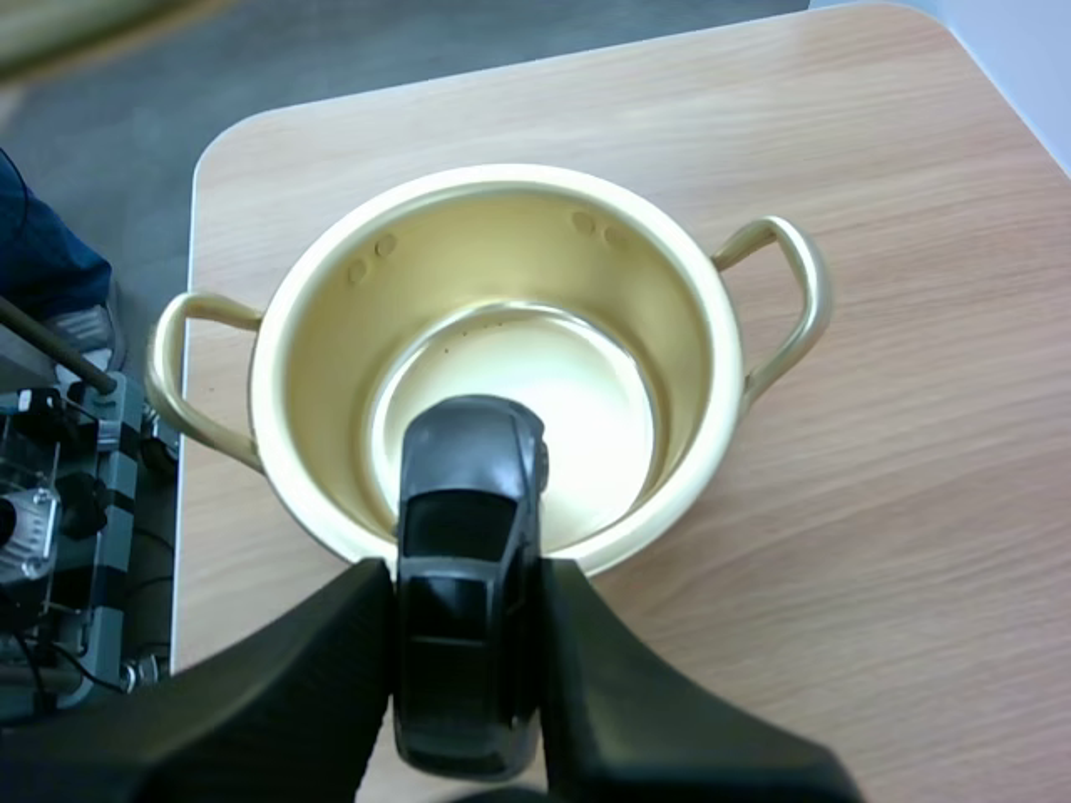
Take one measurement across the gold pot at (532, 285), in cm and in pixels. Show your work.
Real size ≈ 19.6 cm
Opposite edges: (150, 346), (774, 380)
Size in the image = √((774 − 150)² + (380 − 346)²) = 625 px
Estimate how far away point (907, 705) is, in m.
0.226
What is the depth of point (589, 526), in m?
0.259
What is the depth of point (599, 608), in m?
0.093
